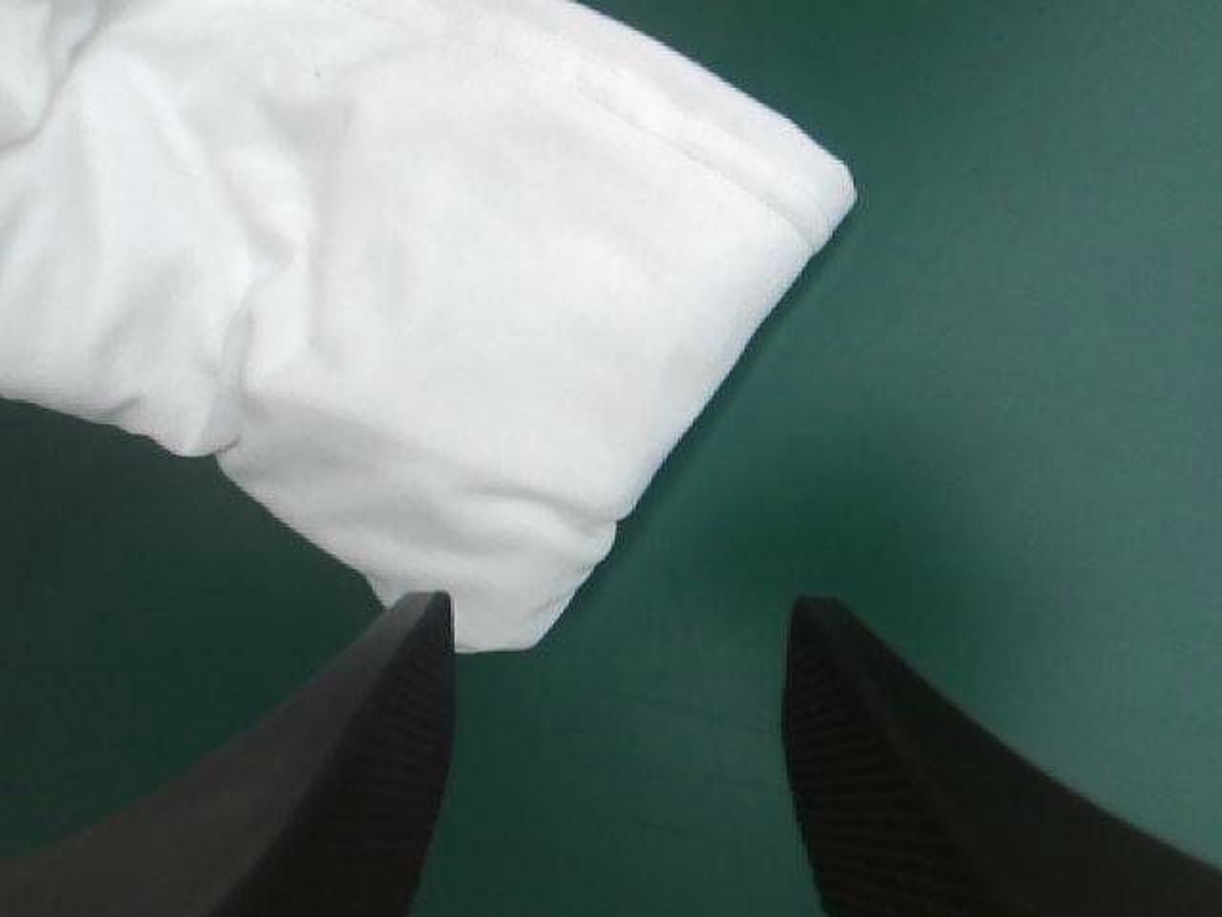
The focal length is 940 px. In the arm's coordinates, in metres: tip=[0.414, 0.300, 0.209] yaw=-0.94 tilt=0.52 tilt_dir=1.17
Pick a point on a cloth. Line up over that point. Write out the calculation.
Cloth: pixel (430, 262)
Where the gripper would land: (743, 579)
Gap right in the picture ≈ -0.069 m
Gap up in the picture ≈ 0.074 m
Picture right, in the arm's axes = (cos(yaw), sin(yaw)) = (cos(-0.94), sin(-0.94)) = (0.590, -0.808)
Picture up, in the arm's axes = (-sin(yaw), cos(yaw)) = (0.808, 0.590)
Move = gap right × picture right + gap up × picture up = -0.069 × (0.590, -0.808) + 0.074 × (0.808, 0.590) = (0.019, 0.099) m
Goal = tip + move = (0.414, 0.300) + (0.019, 0.099) = (0.433, 0.399) m
Distance to move = √(0.019² + 0.099²) = 0.101 m
Already lined up (within 0.02 m)? 0.101 ≥ 0.02, so no
